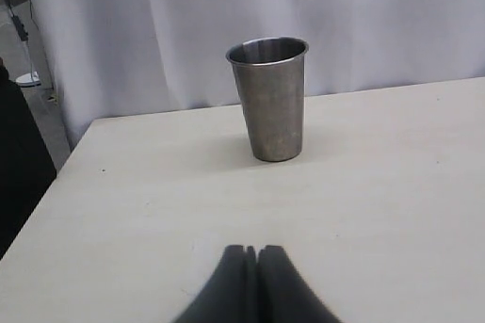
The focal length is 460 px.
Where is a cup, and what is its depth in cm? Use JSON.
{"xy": [268, 98], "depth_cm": 48.3}
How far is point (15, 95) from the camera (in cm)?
56.2
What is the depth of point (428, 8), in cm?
63.4
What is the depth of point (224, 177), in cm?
52.1
